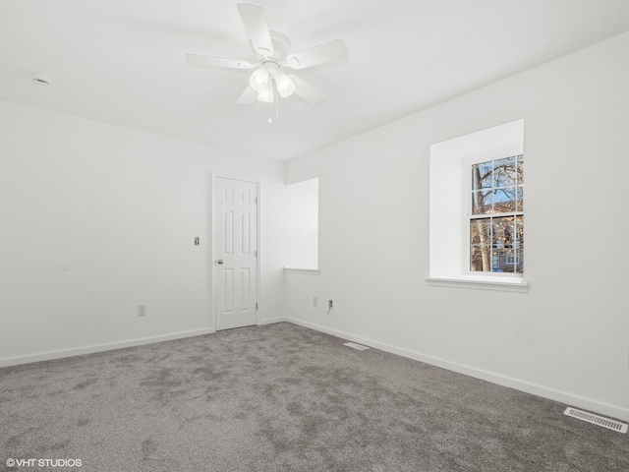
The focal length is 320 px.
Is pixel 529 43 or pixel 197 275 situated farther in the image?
pixel 197 275

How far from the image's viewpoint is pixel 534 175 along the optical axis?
2.51 m

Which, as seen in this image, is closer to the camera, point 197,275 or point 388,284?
point 388,284

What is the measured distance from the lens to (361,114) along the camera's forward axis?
338cm

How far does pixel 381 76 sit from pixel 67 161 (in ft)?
10.9

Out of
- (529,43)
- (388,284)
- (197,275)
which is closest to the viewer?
(529,43)

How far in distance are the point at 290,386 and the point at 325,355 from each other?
2.79 feet

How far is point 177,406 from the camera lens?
2.27m

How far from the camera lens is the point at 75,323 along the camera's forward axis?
343 cm

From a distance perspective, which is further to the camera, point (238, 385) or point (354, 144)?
point (354, 144)

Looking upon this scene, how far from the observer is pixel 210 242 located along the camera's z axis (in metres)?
4.38

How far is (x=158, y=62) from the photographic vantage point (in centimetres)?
245

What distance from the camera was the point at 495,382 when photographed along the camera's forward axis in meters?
2.67

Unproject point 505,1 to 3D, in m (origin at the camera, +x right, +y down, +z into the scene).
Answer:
(1.11, -1.36, 1.86)

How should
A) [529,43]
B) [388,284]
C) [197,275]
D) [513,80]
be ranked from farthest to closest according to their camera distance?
[197,275] → [388,284] → [513,80] → [529,43]

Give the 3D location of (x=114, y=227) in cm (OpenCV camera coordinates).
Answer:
(-229, -10, 369)

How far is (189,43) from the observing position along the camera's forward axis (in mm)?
2227

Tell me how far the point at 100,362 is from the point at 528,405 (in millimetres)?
3752

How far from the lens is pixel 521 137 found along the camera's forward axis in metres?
2.92

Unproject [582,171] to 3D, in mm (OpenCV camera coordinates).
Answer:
(1902, -457, 2285)

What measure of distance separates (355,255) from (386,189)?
0.90m

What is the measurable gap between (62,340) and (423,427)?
3.58 metres

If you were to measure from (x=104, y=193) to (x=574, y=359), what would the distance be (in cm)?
464
